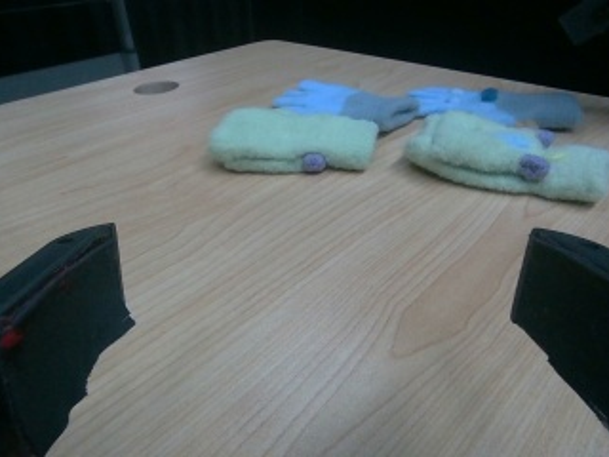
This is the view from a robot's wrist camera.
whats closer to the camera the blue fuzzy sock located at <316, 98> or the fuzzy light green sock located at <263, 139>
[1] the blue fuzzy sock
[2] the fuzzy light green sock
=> 2
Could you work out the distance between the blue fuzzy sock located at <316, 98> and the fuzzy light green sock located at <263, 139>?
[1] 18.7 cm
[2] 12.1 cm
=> 2
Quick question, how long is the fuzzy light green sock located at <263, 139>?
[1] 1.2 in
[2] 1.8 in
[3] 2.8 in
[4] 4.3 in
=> 4
